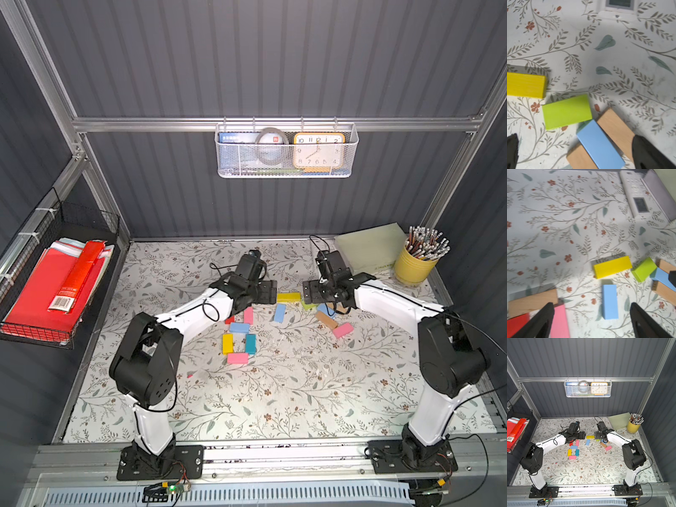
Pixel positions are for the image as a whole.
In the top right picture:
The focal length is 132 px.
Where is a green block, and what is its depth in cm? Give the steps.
Location: (567, 111)
Edges: (544, 118), (590, 106)
Size in pixels = √((590 - 544)² + (118 - 106)²) = 48 px
Actual size ≈ 6.0 cm
Distance from the camera = focal length · actual size / size in pixels = 132 · 6.0 / 48 = 16.5 cm
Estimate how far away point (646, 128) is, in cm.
17.7
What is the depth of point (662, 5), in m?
0.202
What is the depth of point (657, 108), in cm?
18.0
